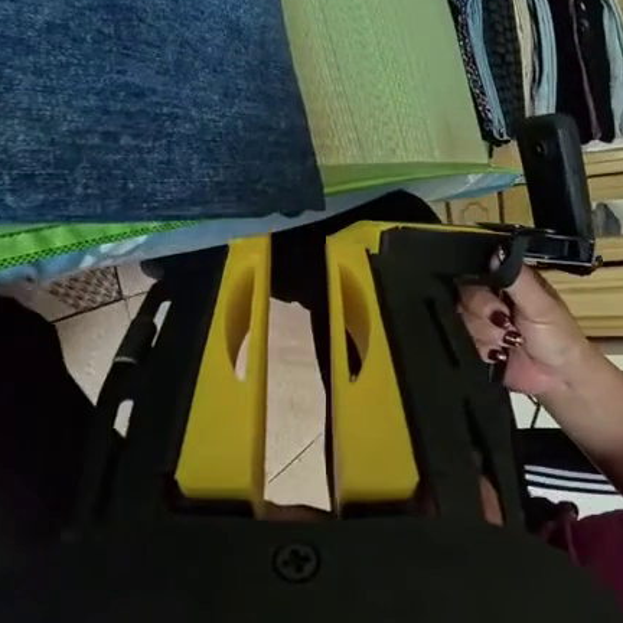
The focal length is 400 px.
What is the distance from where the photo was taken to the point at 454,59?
91.7cm

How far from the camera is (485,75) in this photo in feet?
3.214

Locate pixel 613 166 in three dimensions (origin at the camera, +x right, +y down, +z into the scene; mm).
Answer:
(1664, -730, 1758)

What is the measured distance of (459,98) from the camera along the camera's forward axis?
34.96 inches

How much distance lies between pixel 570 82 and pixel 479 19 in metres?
0.325

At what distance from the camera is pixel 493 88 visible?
98.2 cm

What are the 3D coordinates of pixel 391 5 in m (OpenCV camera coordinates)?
(0.147, -0.532, 0.574)

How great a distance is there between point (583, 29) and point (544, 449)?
1.231m

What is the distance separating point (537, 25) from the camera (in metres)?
0.867

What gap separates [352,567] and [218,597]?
19mm

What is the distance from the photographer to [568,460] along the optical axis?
103.5 cm

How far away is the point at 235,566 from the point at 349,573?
16 millimetres

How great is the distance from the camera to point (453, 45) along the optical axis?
92.7 centimetres

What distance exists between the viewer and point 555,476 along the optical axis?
103.7 cm

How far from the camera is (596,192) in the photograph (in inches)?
73.37

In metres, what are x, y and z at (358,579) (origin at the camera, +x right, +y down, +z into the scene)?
(0.007, 0.037, 0.050)
